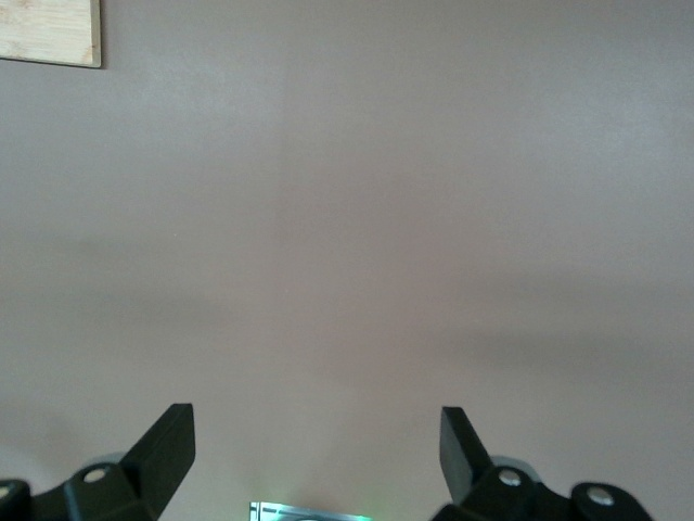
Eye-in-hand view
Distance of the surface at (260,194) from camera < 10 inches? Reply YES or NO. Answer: NO
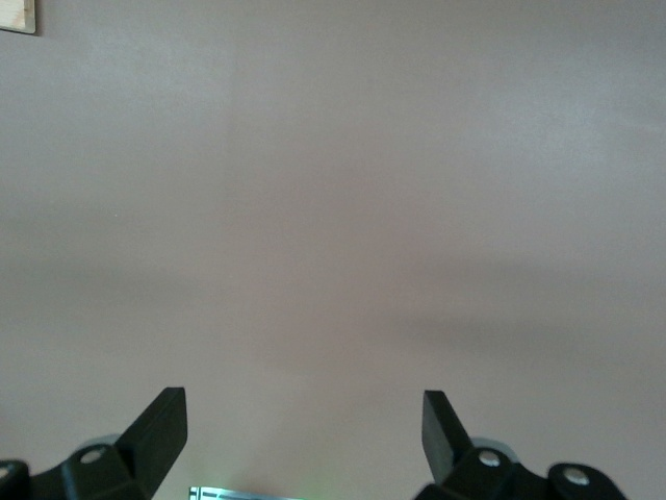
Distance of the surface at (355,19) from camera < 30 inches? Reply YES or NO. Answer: YES
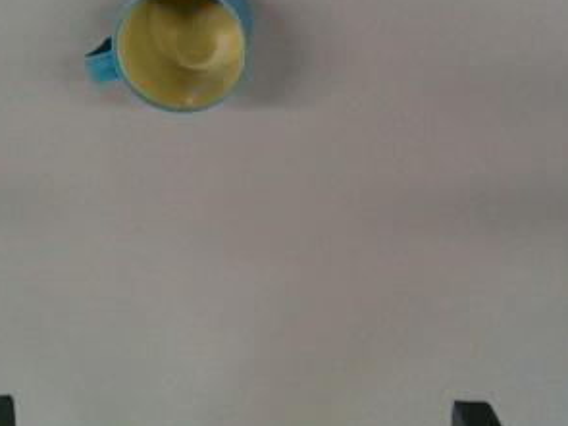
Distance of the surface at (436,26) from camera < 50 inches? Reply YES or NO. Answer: YES
